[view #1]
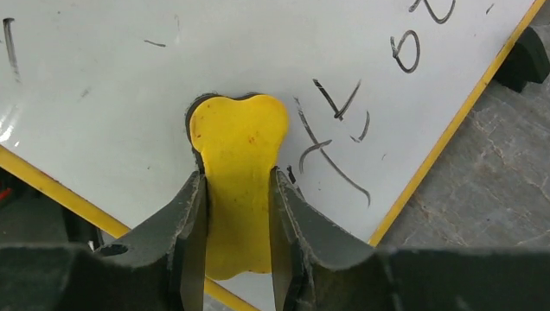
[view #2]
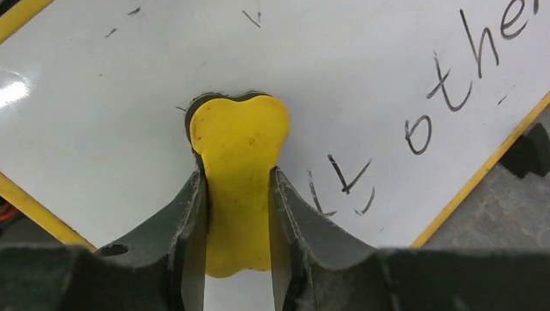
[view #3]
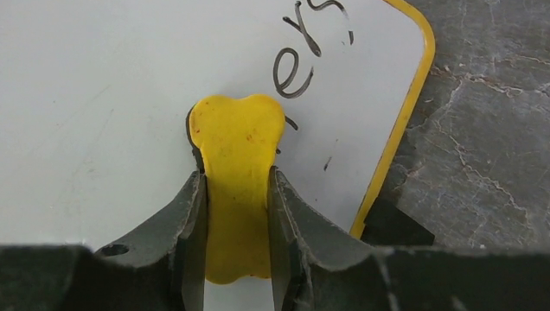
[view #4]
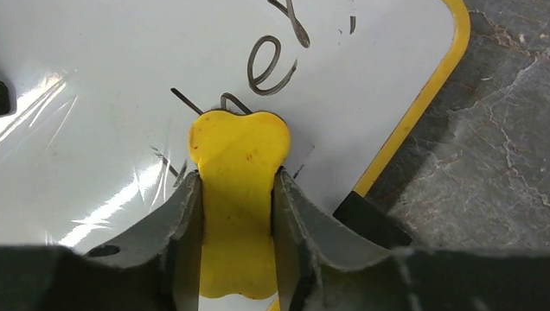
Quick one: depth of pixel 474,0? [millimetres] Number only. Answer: 180
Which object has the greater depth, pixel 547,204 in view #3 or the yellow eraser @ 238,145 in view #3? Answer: pixel 547,204 in view #3
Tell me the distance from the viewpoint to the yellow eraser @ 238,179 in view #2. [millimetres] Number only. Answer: 137
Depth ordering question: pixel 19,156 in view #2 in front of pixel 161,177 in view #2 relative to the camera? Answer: yes
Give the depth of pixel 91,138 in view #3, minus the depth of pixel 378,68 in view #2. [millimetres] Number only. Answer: -33
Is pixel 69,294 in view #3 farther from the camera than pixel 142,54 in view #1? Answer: no
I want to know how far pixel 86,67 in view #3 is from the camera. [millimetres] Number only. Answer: 147
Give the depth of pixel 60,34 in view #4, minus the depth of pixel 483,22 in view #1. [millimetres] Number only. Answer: -64
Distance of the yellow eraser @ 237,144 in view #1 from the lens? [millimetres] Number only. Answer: 135
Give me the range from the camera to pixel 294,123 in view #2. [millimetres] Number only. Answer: 162
